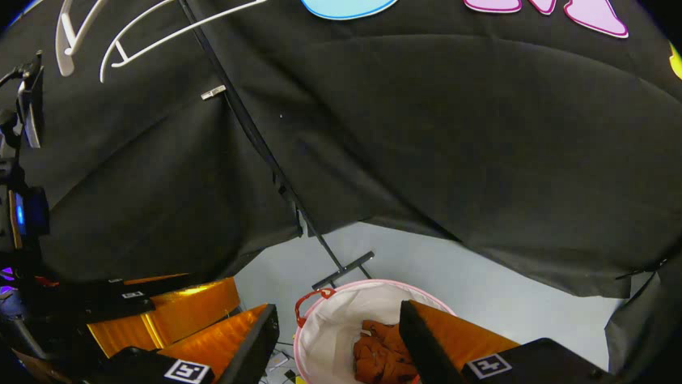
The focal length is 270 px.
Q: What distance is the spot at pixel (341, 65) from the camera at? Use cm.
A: Approx. 57.7 centimeters.
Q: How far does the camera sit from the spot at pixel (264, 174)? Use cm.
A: Approx. 99.5 centimeters.
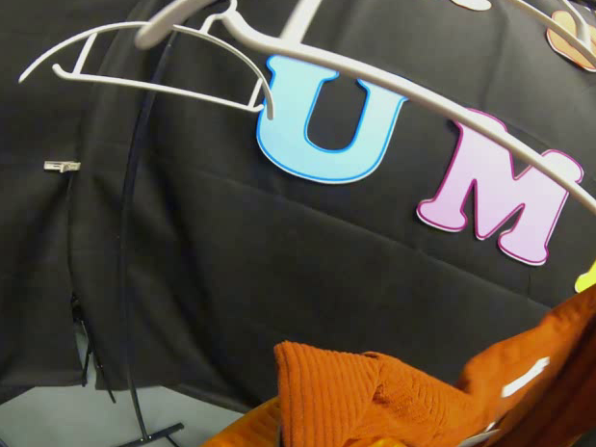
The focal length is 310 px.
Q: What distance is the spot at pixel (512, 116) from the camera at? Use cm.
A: Approx. 48.5 centimeters.
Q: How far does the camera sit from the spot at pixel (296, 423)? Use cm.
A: Approx. 8.2 centimeters.
